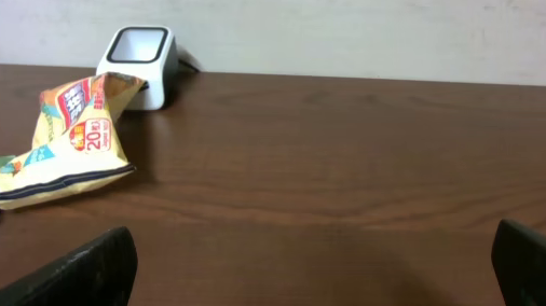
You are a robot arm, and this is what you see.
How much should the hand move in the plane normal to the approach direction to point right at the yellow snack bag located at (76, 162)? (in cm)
left 20.4; down 8.0
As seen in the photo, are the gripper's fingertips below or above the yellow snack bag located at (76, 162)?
below
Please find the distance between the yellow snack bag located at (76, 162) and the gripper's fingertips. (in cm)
29.1
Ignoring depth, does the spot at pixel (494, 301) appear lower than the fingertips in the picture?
yes
